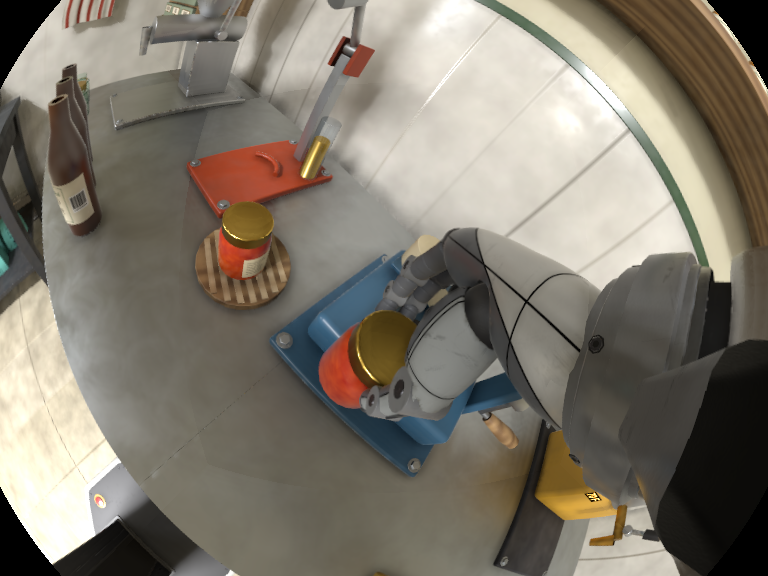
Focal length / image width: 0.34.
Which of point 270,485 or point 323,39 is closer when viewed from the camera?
point 270,485

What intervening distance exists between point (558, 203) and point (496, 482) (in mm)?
515

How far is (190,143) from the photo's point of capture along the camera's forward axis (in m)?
0.361

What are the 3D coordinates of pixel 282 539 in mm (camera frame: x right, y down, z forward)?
(-110, 272, 172)

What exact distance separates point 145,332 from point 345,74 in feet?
1.513

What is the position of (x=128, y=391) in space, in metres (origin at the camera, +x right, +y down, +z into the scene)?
(-0.274, 0.111, 0.166)

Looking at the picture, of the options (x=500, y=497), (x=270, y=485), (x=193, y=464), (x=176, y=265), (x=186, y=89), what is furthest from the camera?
(x=186, y=89)

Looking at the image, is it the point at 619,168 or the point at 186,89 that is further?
the point at 186,89

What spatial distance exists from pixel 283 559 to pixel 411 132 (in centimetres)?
71.2

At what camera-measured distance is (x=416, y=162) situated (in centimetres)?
50.2

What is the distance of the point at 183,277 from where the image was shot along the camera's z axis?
0.264 metres

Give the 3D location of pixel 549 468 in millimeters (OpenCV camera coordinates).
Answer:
(340, 371, 368)

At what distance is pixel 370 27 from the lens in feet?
1.205

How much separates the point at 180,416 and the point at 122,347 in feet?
0.347

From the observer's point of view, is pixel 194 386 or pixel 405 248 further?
pixel 405 248

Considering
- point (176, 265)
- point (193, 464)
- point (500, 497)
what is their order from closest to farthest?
point (193, 464) < point (176, 265) < point (500, 497)

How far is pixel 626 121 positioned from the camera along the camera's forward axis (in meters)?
0.232

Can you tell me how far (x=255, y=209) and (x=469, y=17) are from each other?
20.12 inches

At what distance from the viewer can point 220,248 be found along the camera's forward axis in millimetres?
258

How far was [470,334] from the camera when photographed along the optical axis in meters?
0.081

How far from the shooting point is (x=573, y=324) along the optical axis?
50mm

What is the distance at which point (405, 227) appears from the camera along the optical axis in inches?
23.52

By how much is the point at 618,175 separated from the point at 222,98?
35.21 inches
